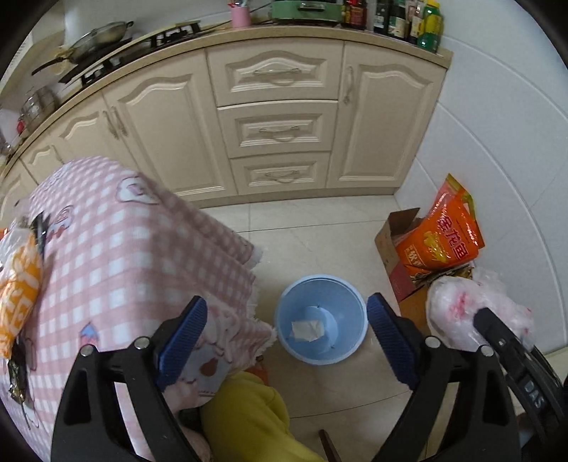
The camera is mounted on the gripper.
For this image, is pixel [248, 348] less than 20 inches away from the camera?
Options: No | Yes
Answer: Yes
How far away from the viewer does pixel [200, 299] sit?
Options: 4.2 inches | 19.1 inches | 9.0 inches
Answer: 4.2 inches
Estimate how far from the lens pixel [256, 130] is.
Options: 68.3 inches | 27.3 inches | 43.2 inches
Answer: 27.3 inches
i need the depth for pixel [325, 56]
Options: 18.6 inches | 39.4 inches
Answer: 18.6 inches
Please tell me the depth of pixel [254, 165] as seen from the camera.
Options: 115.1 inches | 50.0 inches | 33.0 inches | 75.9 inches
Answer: 33.0 inches
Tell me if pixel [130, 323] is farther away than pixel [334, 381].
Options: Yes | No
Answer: No
